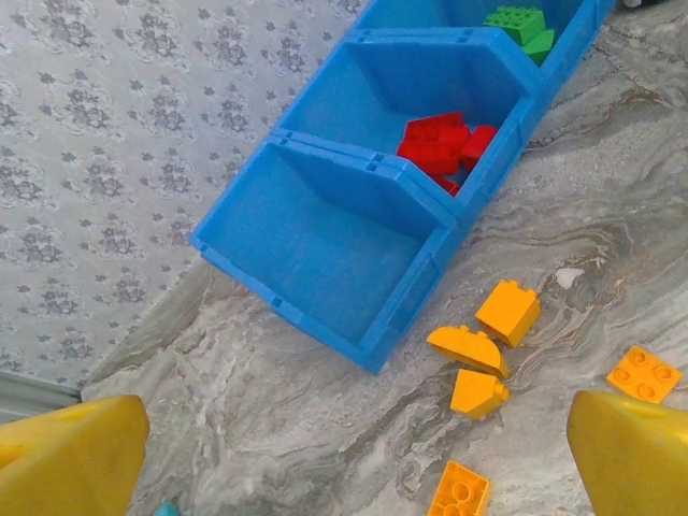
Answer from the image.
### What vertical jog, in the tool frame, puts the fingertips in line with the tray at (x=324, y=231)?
Down by 12.2 cm

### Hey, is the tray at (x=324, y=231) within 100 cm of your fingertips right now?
Yes

